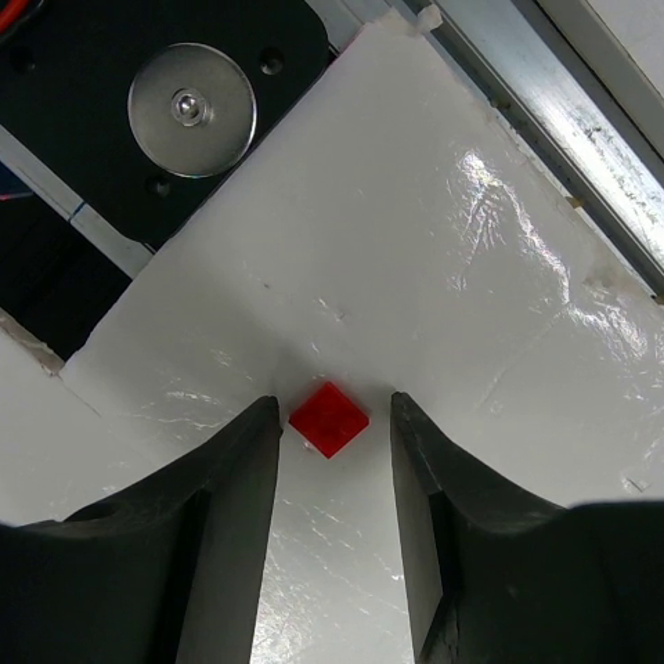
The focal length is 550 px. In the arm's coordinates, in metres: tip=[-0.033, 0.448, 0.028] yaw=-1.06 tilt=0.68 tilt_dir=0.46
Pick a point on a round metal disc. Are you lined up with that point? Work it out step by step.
Round metal disc: at (190, 103)
Where the gripper would land if it went straight down: (334, 404)
Gap right in the image ≈ -0.032 m
Gap up in the image ≈ 0.076 m
Image right, in the arm's axes = (cos(yaw), sin(yaw)) = (cos(-1.06), sin(-1.06)) = (0.489, -0.872)
Image up, in the arm's axes = (-sin(yaw), cos(yaw)) = (0.872, 0.489)
Move = gap right × image right + gap up × image up = -0.032 × (0.489, -0.872) + 0.076 × (0.872, 0.489) = (0.051, 0.065) m
New position = tip + move = (-0.033, 0.448) + (0.051, 0.065) = (0.018, 0.513) m
Distance to move = √(0.051² + 0.065²) = 0.083 m
Lined up (within 0.02 m)? 0.083 ≥ 0.02, so no
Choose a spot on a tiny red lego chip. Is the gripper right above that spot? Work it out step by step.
Tiny red lego chip: at (328, 418)
Where the gripper would land if it went straight down: (334, 404)
Gap right in the image ≈ -0.002 m
Gap up in the image ≈ -0.004 m
Image right, in the arm's axes = (cos(yaw), sin(yaw)) = (cos(-1.06), sin(-1.06)) = (0.489, -0.872)
Image up, in the arm's axes = (-sin(yaw), cos(yaw)) = (0.872, 0.489)
Move = gap right × image right + gap up × image up = -0.002 × (0.489, -0.872) + (-0.004) × (0.872, 0.489) = (-0.004, 0.000) m
New position = tip + move = (-0.033, 0.448) + (-0.004, 0.000) = (-0.037, 0.448) m
Distance to move = √((-0.004)² + 0.000²) = 0.004 m
Lined up (within 0.02 m)? 0.004 < 0.02, so yes
